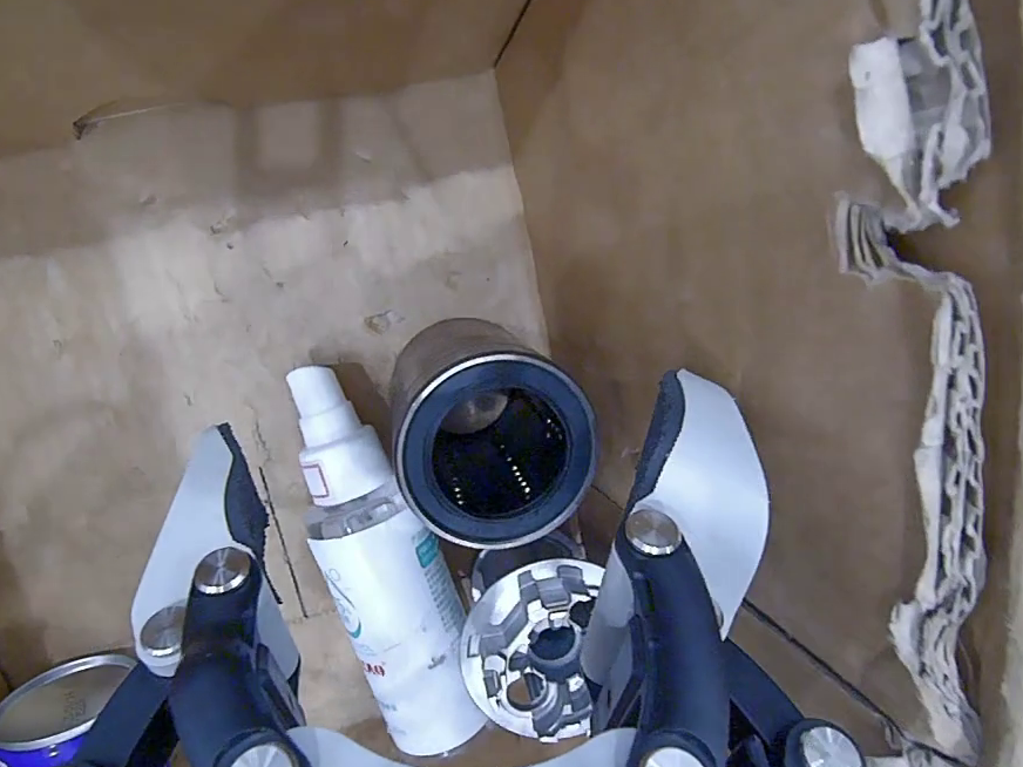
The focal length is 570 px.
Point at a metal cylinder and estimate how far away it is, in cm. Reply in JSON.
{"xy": [493, 468], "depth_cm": 15.2}
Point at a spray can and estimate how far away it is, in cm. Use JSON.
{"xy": [378, 558], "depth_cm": 17.2}
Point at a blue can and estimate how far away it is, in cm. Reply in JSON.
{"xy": [40, 726], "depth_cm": 17.8}
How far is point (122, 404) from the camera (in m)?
0.188
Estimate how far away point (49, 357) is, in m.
0.182
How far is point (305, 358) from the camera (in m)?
0.195
